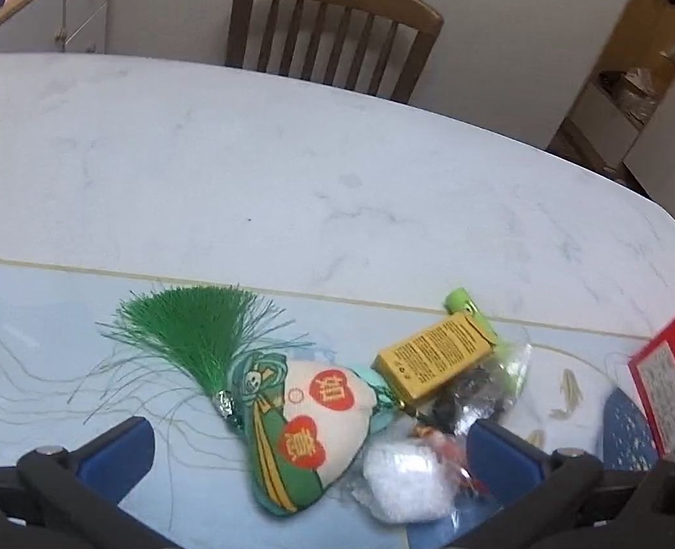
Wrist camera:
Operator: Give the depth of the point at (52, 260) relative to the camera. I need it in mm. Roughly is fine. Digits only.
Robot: 268
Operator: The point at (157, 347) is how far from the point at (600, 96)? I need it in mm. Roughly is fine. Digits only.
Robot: 3148
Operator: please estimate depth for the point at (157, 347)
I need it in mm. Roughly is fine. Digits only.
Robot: 251
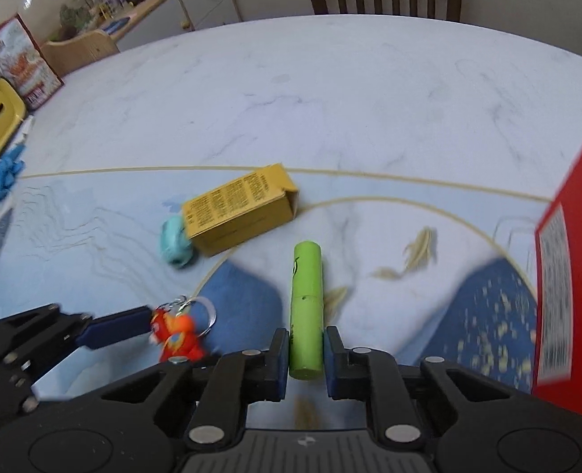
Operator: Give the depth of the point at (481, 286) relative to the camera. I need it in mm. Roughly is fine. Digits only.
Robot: 184
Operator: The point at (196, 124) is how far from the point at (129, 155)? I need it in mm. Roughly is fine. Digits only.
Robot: 84
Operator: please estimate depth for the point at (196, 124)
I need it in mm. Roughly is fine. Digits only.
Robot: 328
